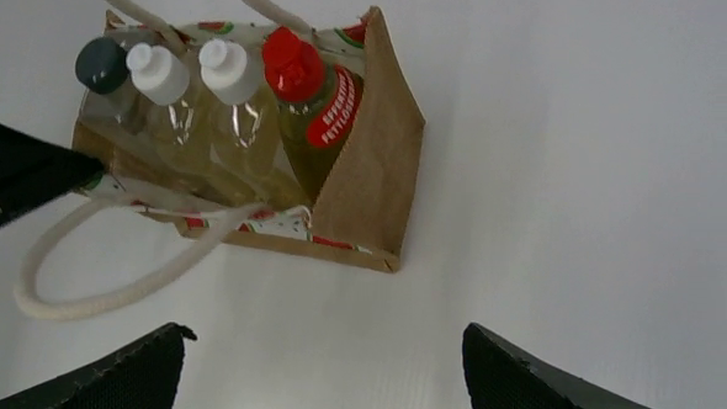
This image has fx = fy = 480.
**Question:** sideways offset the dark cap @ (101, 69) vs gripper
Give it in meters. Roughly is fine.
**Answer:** 0.14 m to the left

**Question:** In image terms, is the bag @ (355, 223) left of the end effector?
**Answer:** no

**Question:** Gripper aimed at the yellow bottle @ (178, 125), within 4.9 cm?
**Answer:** no

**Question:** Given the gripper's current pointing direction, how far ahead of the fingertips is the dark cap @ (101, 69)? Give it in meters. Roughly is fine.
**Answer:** 0.21 m

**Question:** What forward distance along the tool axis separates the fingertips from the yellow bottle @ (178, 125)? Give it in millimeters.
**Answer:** 191 mm

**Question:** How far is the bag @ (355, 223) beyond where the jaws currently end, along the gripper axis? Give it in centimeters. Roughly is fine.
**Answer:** 14 cm

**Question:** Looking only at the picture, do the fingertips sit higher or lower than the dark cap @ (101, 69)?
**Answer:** lower

